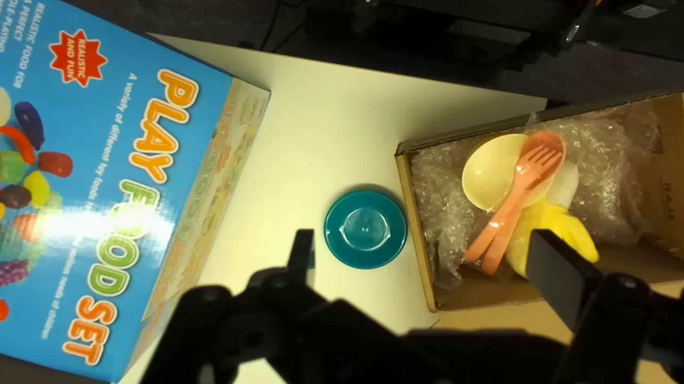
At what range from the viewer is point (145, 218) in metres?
0.304

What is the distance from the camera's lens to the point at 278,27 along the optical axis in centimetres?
114.2

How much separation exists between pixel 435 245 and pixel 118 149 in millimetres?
297

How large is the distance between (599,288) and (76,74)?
1.082 feet

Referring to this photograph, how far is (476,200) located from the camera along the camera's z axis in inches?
14.46

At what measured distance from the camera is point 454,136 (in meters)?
0.384

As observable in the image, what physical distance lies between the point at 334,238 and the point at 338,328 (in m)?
0.388

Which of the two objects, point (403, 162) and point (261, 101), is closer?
point (403, 162)

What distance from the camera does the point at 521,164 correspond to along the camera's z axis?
354mm

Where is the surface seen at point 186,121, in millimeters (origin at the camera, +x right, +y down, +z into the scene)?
(-114, -52, 290)

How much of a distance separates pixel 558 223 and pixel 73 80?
0.421 metres

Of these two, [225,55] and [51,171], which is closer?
[51,171]

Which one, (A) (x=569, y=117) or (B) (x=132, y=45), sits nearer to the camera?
(B) (x=132, y=45)

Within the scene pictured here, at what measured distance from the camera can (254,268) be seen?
49.0cm

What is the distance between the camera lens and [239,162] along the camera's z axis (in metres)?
0.437

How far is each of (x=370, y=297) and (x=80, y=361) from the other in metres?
0.302

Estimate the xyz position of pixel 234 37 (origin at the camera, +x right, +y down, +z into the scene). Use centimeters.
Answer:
(-31.1, -44.9, 114.7)

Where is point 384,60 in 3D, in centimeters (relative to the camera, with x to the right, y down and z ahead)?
(12.2, -38.1, 114.0)

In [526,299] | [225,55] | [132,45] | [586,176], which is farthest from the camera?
[225,55]

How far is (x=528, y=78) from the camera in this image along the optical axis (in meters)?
1.175

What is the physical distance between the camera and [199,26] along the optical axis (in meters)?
1.145

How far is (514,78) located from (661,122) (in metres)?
0.885

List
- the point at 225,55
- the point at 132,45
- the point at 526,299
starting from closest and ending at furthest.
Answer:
1. the point at 132,45
2. the point at 526,299
3. the point at 225,55
